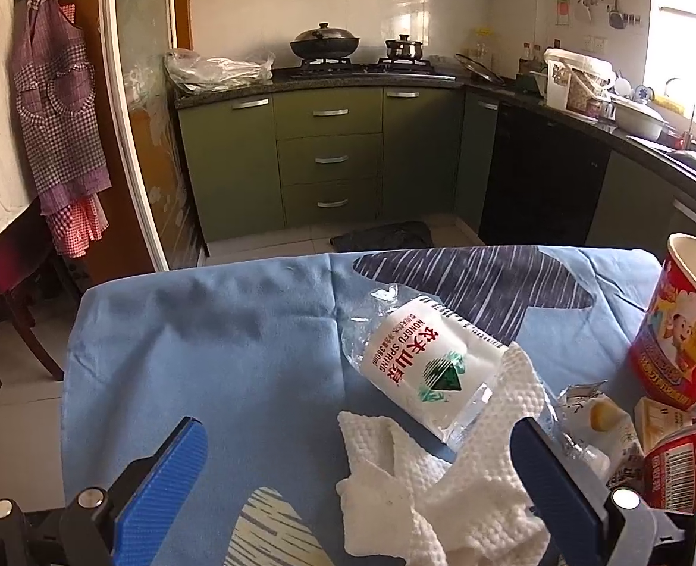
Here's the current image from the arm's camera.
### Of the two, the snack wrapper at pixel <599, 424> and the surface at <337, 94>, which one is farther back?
The surface at <337, 94> is the more distant one.

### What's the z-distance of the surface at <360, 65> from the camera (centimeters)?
161.4 cm.

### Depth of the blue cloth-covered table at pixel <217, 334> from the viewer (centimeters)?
Its depth is about 26.9 cm.

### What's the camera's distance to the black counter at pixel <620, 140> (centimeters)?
Roughly 73.5 cm.

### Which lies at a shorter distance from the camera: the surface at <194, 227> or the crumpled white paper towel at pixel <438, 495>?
Closer: the crumpled white paper towel at pixel <438, 495>

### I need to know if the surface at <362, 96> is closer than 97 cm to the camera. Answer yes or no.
no

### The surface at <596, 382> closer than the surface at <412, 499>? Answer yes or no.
no

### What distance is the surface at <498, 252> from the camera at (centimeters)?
That's 32.2 cm.

